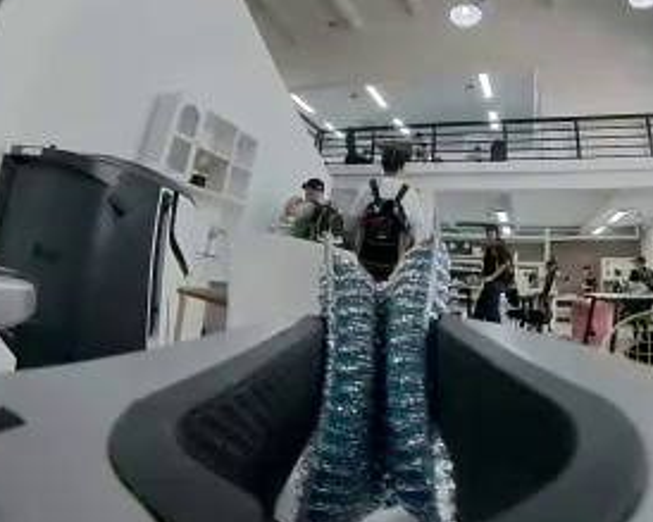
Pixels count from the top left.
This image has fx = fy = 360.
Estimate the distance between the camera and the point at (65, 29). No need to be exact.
1.5 meters
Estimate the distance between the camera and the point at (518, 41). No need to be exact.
4.6 meters
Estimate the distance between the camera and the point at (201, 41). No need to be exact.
2.6 meters
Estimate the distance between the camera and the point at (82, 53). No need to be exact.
1.7 meters
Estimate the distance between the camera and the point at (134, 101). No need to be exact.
2.3 meters
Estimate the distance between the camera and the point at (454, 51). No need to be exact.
5.1 meters
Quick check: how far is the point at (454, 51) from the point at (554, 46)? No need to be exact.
1.7 meters
